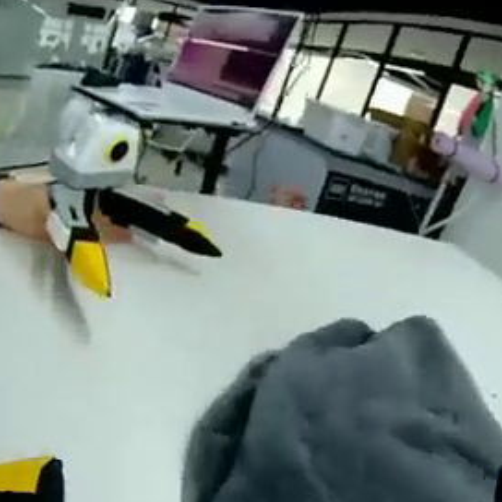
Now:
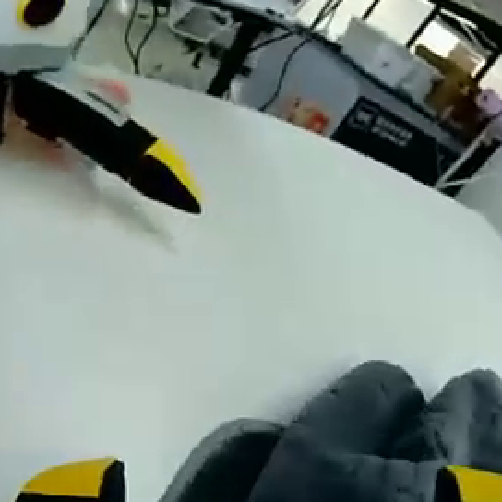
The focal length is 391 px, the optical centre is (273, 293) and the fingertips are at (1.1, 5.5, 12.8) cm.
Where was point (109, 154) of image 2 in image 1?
[164, 230]
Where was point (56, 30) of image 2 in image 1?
[124, 162]
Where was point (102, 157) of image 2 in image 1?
[161, 233]
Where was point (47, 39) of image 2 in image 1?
[120, 168]
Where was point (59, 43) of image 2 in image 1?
[126, 169]
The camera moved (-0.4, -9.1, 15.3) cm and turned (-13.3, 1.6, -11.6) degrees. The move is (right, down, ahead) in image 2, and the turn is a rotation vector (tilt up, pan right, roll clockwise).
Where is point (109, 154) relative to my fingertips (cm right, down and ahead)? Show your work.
In image 1: (164, 230)
Lens distortion: too large to triangulate
Depth ≈ 19.8 cm
Right of the camera ≈ -9.3 cm
Down from the camera ≈ -7.9 cm
Offset = (right, down, depth) - fingertips = (-9.3, -7.9, 19.8) - (1.1, 5.5, 12.8) = (-10.4, -13.4, 7.0) cm
Between the fingers? no
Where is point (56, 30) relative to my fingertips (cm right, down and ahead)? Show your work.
In image 1: (124, 162)
Lens distortion: too large to triangulate
Depth ≈ 14.1 cm
Right of the camera ≈ -11.0 cm
Down from the camera ≈ -13.3 cm
Offset = (right, down, depth) - fingertips = (-11.0, -13.3, 14.1) - (1.1, 5.5, 12.8) = (-12.1, -18.8, 1.3) cm
Between the fingers? no
